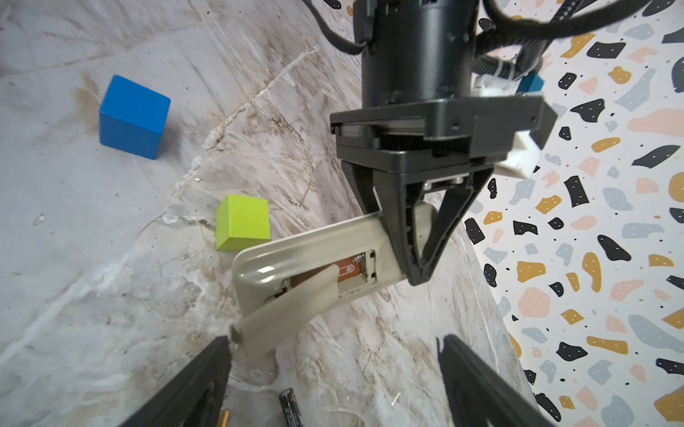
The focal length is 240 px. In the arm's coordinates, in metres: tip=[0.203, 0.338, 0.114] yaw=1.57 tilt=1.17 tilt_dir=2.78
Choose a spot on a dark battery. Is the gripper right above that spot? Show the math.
Dark battery: pixel (288, 401)
Where the gripper would land: (236, 360)
Gap right in the image: about 0.038 m
Gap up in the image: about -0.022 m
Image right, in the arm's axes = (cos(yaw), sin(yaw)) = (cos(1.57), sin(1.57)) = (0.001, 1.000)
Image up, in the arm's axes = (-sin(yaw), cos(yaw)) = (-1.000, 0.001)
Move = gap right * image right + gap up * image up = 0.038 * (0.001, 1.000) + (-0.022) * (-1.000, 0.001) = (0.022, 0.038) m
Goal = tip + move = (0.203, 0.338) + (0.022, 0.038) = (0.225, 0.376) m
Distance to move = sqrt(0.022^2 + 0.038^2) = 0.044 m
Lined up (within 0.02 m)? 0.044 >= 0.02, so no
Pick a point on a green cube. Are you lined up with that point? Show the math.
Green cube: pixel (243, 224)
Where the gripper would land: (236, 360)
Gap right in the image: about -0.024 m (as if seen from straight overhead; perspective puts the point's pixel right of the landing spot)
Gap up in the image: about 0.074 m
Image right, in the arm's axes = (cos(yaw), sin(yaw)) = (cos(1.57), sin(1.57)) = (0.001, 1.000)
Image up, in the arm's axes = (-sin(yaw), cos(yaw)) = (-1.000, 0.001)
Move = gap right * image right + gap up * image up = -0.024 * (0.001, 1.000) + 0.074 * (-1.000, 0.001) = (-0.074, -0.024) m
Goal = tip + move = (0.203, 0.338) + (-0.074, -0.024) = (0.129, 0.314) m
Distance to move = sqrt((-0.074)^2 + (-0.024)^2) = 0.078 m
Lined up (within 0.02 m)? 0.078 >= 0.02, so no
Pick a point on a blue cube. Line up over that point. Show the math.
Blue cube: pixel (134, 109)
Where the gripper would land: (236, 360)
Gap right in the image: about -0.102 m
Gap up in the image: about 0.120 m
Image right, in the arm's axes = (cos(yaw), sin(yaw)) = (cos(1.57), sin(1.57)) = (0.001, 1.000)
Image up, in the arm's axes = (-sin(yaw), cos(yaw)) = (-1.000, 0.001)
Move = gap right * image right + gap up * image up = -0.102 * (0.001, 1.000) + 0.120 * (-1.000, 0.001) = (-0.120, -0.102) m
Goal = tip + move = (0.203, 0.338) + (-0.120, -0.102) = (0.083, 0.236) m
Distance to move = sqrt((-0.120)^2 + (-0.102)^2) = 0.157 m
Lined up to begin with (within 0.02 m)? 0.157 >= 0.02, so no
